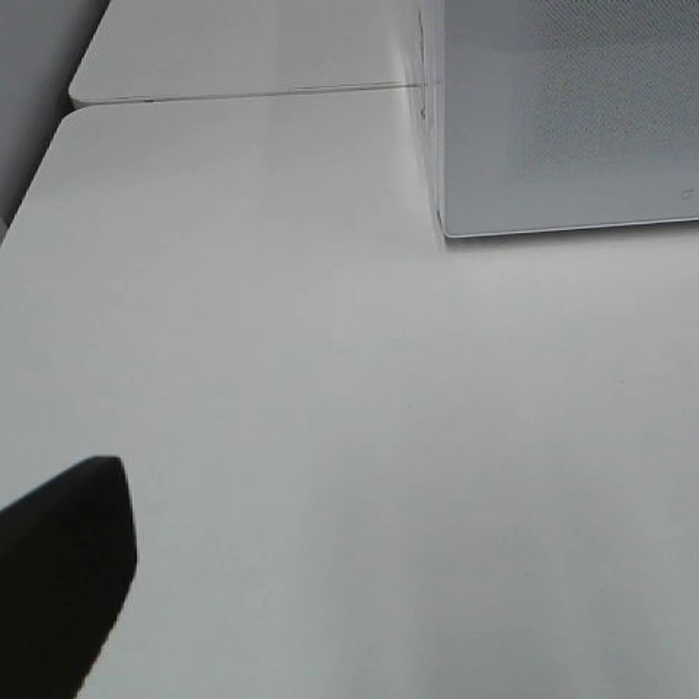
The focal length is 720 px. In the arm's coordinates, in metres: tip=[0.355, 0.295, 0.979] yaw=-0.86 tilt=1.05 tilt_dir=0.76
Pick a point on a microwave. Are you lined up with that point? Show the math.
Microwave: at (658, 117)
Going straight down, the gripper lands: below the image
Gap right in the image ≈ 0.144 m
Gap up in the image ≈ 0.340 m
Image right, in the arm's axes = (cos(yaw), sin(yaw)) = (cos(-0.86), sin(-0.86)) = (0.652, -0.758)
Image up, in the arm's axes = (-sin(yaw), cos(yaw)) = (0.758, 0.652)
Move = gap right * image right + gap up * image up = 0.144 * (0.652, -0.758) + 0.340 * (0.758, 0.652) = (0.352, 0.113) m
Target = tip + move = (0.355, 0.295) + (0.352, 0.113) = (0.707, 0.408) m
Distance to move = sqrt(0.352^2 + 0.113^2) = 0.370 m
Lined up (within 0.02 m)? 0.370 >= 0.02, so no
